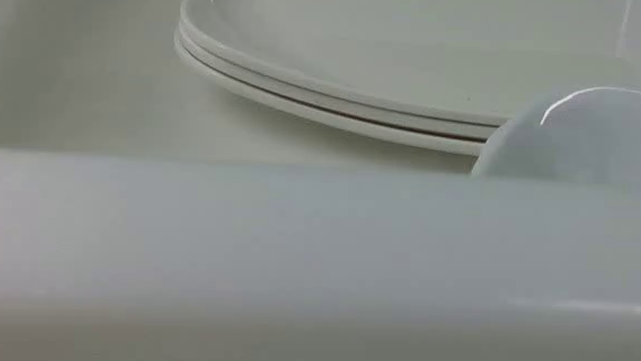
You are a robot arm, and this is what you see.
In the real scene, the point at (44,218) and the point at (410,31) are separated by 30 cm, point to point.
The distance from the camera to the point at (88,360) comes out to 13 cm.
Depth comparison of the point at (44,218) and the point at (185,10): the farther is the point at (185,10).
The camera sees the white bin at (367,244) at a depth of 13 cm.
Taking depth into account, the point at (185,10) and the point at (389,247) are 28 cm apart.
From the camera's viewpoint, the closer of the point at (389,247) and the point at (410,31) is the point at (389,247).
